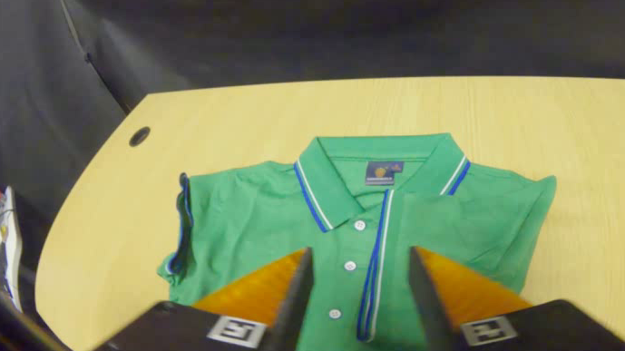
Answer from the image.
Q1. If I'm looking through this camera, how far away is the spot at pixel (x=122, y=46)? Round it.
A1. 23 inches

Q2. Is the spot at pixel (x=384, y=107) more distant from the camera than 27 inches? Yes or no?
A2. no

Q3. Along the viewing direction, how far away is the spot at pixel (x=501, y=134)? Round it.
A3. 10 inches

Q4. Is distance camera to the spot at pixel (x=270, y=6) smaller than 8.7 inches? Yes or no?
A4. no

Q5. How far into the scene is the spot at pixel (x=573, y=86), counting from the camera? Round it.
A5. 10 inches

Q6. Which is at less depth: the spot at pixel (x=326, y=102) or the spot at pixel (x=420, y=193)?
A6. the spot at pixel (x=420, y=193)

Q7. Can you measure the spot at pixel (x=420, y=193) to the spot at pixel (x=122, y=46)? Round it.
A7. 31 inches

